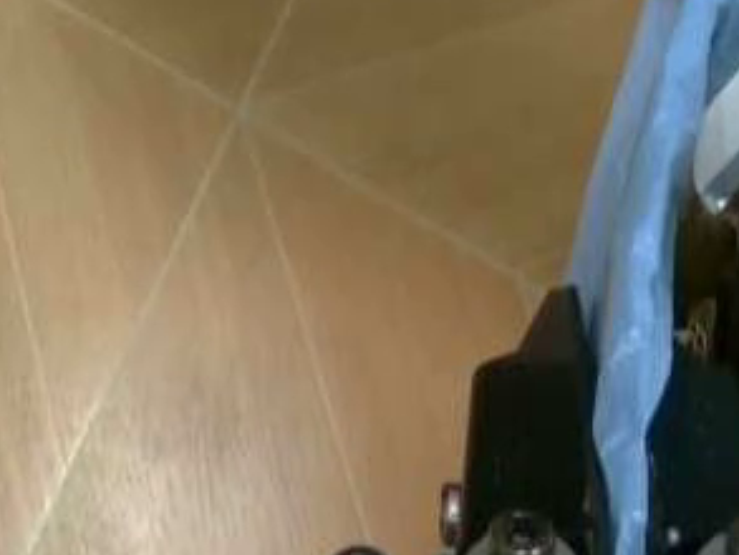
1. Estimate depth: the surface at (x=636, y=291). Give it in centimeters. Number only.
9.5
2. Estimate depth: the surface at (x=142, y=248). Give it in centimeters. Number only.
53.7
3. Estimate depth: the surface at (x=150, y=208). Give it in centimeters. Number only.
54.5
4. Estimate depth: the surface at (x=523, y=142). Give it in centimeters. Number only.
58.2
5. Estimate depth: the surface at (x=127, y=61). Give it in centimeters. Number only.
57.3
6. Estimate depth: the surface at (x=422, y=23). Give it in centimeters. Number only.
60.4
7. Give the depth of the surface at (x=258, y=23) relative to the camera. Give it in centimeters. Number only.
59.1
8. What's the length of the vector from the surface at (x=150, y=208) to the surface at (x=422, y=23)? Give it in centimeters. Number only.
21.1
